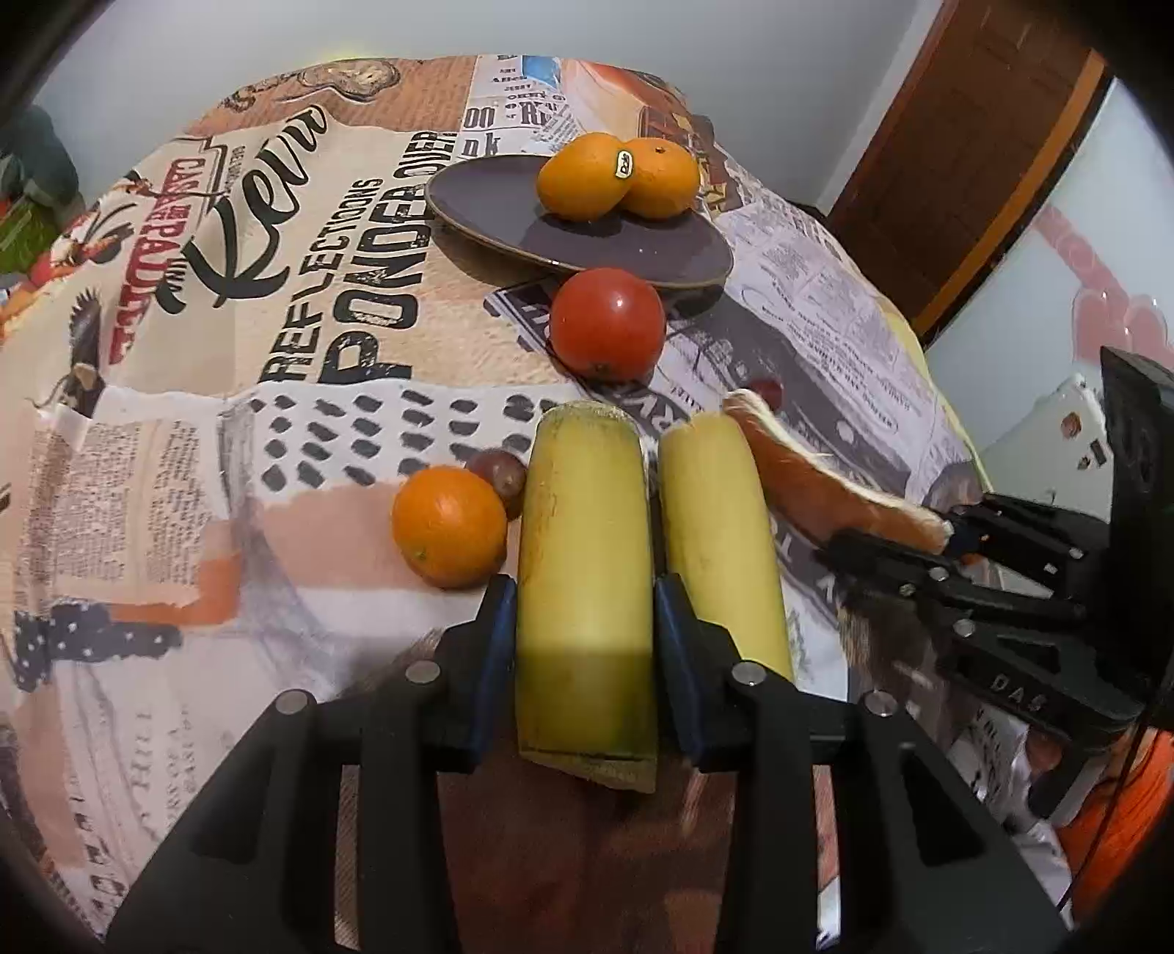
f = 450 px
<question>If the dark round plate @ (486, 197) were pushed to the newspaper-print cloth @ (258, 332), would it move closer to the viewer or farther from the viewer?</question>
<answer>closer</answer>
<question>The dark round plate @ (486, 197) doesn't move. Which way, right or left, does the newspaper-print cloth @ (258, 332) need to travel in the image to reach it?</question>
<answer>right</answer>
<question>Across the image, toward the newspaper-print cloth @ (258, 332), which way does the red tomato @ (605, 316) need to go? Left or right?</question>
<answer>left</answer>
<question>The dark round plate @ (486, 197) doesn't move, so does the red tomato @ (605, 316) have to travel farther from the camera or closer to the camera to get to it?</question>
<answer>farther</answer>
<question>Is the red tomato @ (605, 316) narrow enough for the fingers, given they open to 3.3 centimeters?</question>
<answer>No.</answer>
